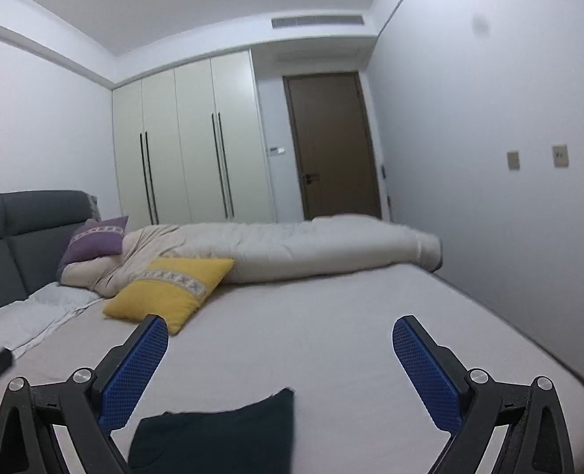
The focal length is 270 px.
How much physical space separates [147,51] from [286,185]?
7.349 ft

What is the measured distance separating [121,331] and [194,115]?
224.1 centimetres

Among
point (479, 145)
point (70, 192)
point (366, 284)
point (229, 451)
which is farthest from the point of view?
point (70, 192)

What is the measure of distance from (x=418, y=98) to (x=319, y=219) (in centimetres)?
129.1

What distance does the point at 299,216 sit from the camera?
314.2cm

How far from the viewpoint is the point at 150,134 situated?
246.2 cm

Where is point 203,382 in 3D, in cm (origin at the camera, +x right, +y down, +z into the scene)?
(-20.8, 34.3, 57.0)

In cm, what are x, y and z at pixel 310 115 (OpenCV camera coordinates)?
(21.5, -136.4, 291.7)

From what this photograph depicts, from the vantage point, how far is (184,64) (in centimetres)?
230.6

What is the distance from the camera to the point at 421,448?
1.029 ft

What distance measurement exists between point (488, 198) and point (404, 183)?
1.276m

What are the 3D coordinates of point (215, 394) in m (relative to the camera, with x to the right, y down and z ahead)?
(-0.168, 0.345, 0.525)

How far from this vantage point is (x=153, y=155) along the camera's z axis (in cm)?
250.6

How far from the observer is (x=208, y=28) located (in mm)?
2134

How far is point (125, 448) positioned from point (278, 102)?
318.0cm

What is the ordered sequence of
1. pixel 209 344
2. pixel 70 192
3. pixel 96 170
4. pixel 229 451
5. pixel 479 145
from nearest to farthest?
pixel 229 451 → pixel 209 344 → pixel 479 145 → pixel 70 192 → pixel 96 170

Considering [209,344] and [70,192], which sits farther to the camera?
[70,192]

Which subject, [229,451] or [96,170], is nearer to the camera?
[229,451]

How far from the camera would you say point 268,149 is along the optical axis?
298.3 cm

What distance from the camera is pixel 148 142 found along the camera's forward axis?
97.55 inches

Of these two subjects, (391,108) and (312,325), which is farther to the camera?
(391,108)

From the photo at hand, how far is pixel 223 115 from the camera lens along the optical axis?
7.981 feet

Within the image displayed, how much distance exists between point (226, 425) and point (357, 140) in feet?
10.079
